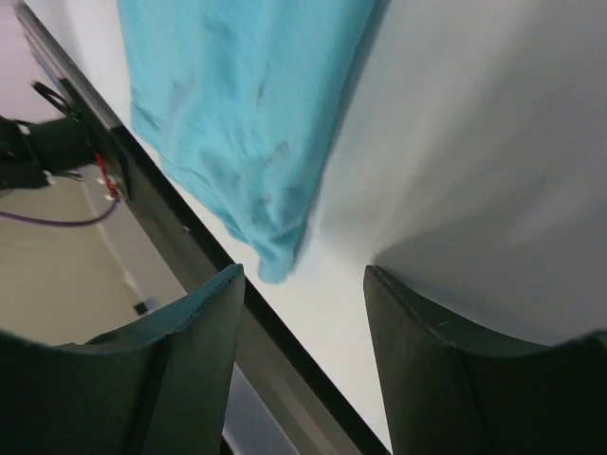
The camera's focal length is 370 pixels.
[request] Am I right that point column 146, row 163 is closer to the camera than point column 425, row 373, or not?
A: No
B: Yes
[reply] A: No
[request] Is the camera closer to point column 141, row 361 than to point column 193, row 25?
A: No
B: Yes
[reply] B: Yes
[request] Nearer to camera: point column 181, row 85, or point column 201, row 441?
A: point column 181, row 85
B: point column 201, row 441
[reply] B: point column 201, row 441
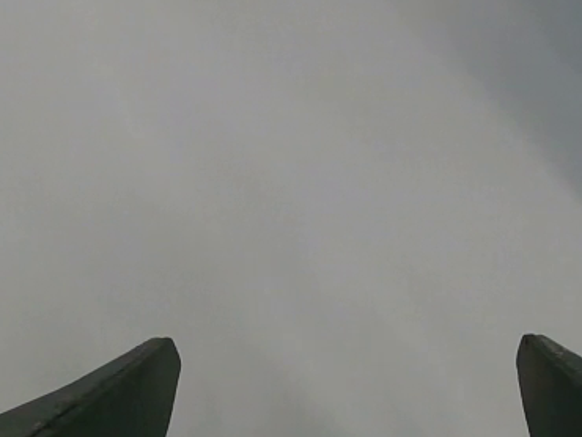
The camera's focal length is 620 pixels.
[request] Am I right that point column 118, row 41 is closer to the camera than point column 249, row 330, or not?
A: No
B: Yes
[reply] A: No
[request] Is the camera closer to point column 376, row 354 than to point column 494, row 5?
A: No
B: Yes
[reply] B: Yes
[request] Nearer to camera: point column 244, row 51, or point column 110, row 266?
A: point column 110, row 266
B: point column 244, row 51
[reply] A: point column 110, row 266
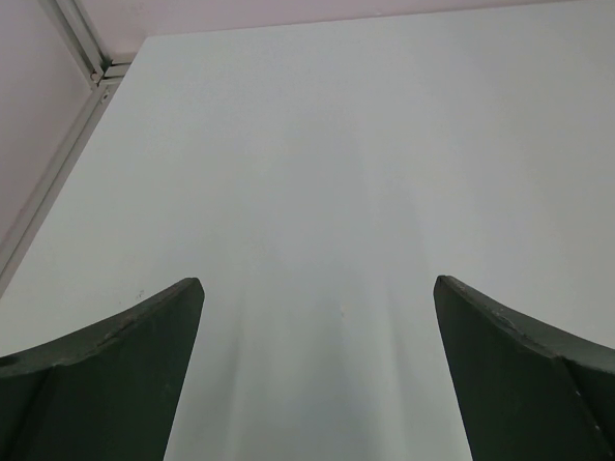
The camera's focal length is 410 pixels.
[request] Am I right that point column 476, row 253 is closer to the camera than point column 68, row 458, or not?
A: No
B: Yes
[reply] A: No
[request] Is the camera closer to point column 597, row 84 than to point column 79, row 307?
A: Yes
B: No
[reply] B: No
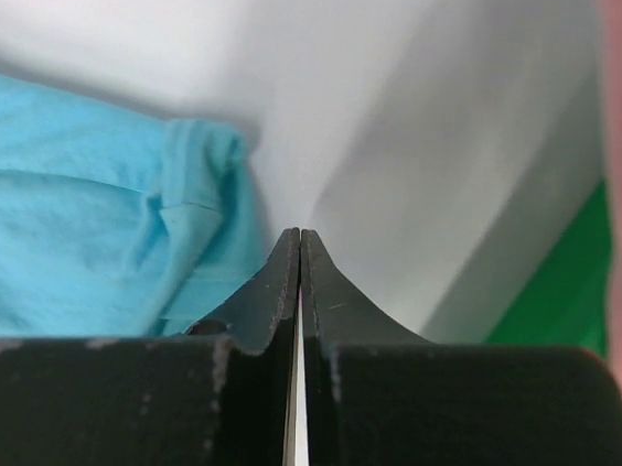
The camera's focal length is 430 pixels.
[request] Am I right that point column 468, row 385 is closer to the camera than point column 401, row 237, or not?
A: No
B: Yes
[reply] B: Yes
